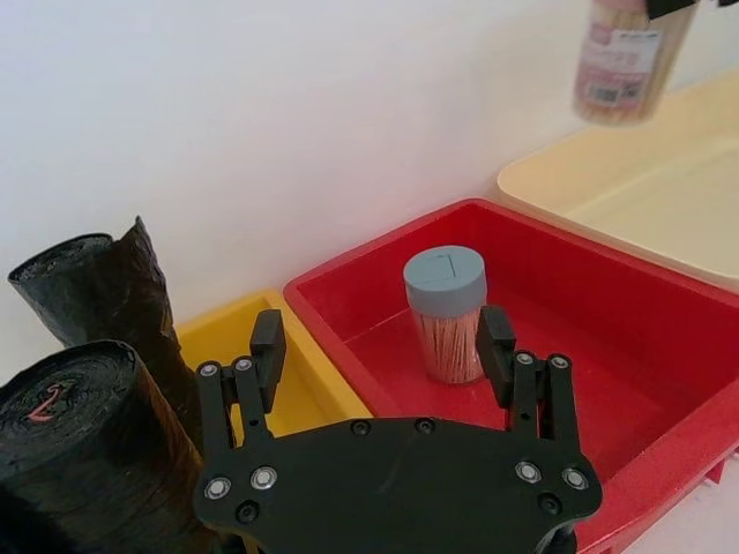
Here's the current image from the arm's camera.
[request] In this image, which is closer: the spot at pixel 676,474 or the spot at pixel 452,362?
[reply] the spot at pixel 676,474
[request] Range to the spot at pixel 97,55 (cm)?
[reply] approximately 25.6 cm
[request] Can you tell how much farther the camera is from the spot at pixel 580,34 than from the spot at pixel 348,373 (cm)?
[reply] approximately 14.9 cm
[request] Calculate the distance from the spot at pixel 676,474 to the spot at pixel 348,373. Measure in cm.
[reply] approximately 15.1 cm
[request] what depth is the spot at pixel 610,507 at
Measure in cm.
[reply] approximately 16.1 cm
